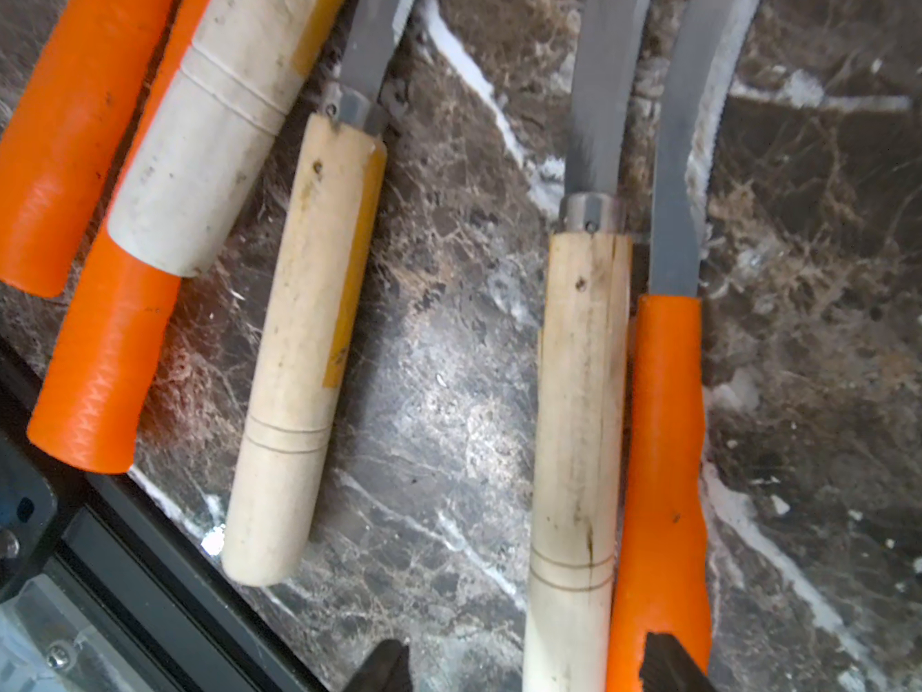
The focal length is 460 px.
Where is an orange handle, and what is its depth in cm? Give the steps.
Location: (663, 545)
Opposite edges: (620, 553), (705, 560)
Size in the image = sqrt((705 - 620)^2 + (560 - 553)^2) = 85 px
Real size ≈ 2.2 cm
Depth = focal length * real size / size in the image = 460 * 2.2 / 85 = 11.9 cm
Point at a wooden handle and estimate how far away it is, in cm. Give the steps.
Location: (342, 157)
Opposite edges: (255, 585), (349, 127)
Size in the image = sqrt((349 - 255)^2 + (585 - 127)^2) = 468 px
Real size ≈ 12.5 cm
Depth = focal length * real size / size in the image = 460 * 12.5 / 468 = 12.3 cm
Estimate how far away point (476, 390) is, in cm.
14.2
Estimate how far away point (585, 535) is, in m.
0.12
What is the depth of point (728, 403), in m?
0.13
